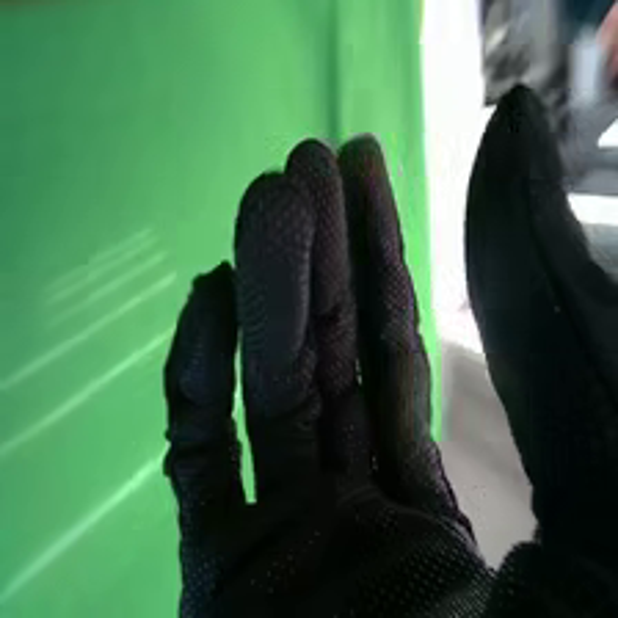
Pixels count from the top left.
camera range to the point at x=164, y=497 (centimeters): 53.6
